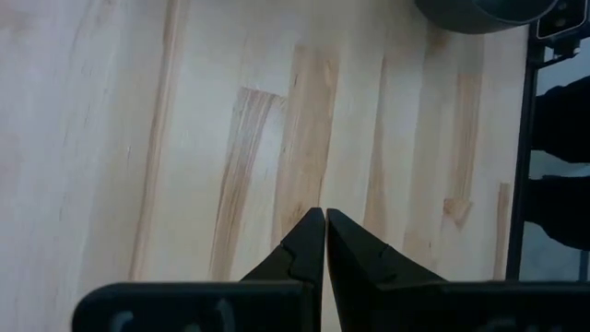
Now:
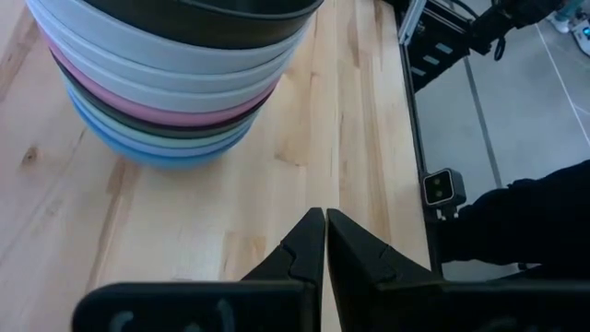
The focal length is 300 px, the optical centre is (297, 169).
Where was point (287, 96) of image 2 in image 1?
out of view
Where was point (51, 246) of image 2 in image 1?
[116, 39]
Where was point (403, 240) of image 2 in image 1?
[495, 80]
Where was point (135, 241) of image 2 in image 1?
[200, 43]
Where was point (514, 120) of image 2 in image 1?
out of view
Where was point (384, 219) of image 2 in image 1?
[478, 52]
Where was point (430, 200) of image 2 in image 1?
[542, 33]
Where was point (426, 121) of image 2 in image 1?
out of view
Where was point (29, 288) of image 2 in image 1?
[105, 79]
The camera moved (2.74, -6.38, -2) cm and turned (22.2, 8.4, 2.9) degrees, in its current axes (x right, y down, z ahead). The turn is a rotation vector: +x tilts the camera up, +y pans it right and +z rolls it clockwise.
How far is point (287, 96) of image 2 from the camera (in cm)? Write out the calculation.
In image 1: out of view, so can't triangulate
Depth ~ 39.8 cm
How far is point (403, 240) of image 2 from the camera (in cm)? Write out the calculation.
In image 1: (495, 80)
Lens distortion: small
Corrected for the turn = (495, 80) rotated by (-22.2, -8.4, -2.9) degrees = (429, 193)
Shift in y = 193 - 240 = -47 px
Pixels from centre = 193 - 169 = 24 px
Depth = (focal length * move down - pixels from centre * move ahead) / shift = (300 * (-6.38) - 24 * (-2)) / (-47) = (-1914 - (-48)) / (-47) = -1866 / (-47) = 39.7 cm
